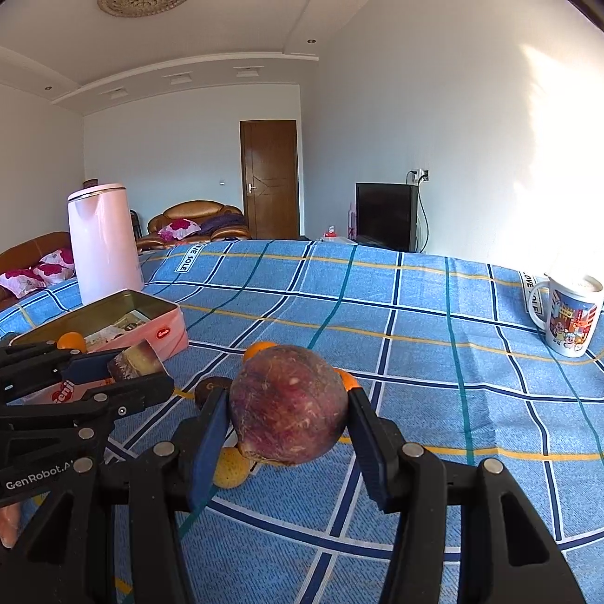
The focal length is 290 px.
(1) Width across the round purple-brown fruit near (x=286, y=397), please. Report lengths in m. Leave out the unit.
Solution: 0.045
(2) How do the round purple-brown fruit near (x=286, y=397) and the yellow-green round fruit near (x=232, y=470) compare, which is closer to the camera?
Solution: round purple-brown fruit
